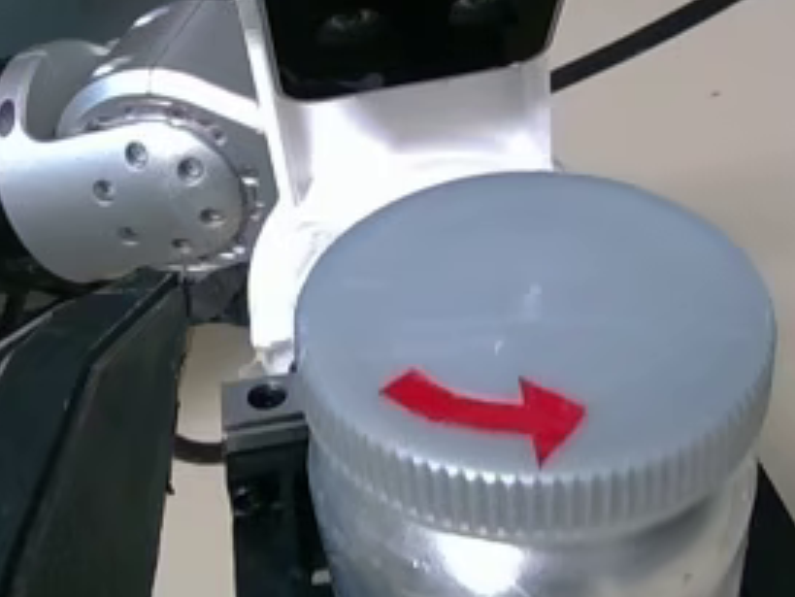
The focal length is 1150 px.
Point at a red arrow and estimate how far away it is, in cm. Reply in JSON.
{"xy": [543, 414], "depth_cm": 10.7}
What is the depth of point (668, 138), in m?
0.53
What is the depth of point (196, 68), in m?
0.25
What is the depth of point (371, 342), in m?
0.12
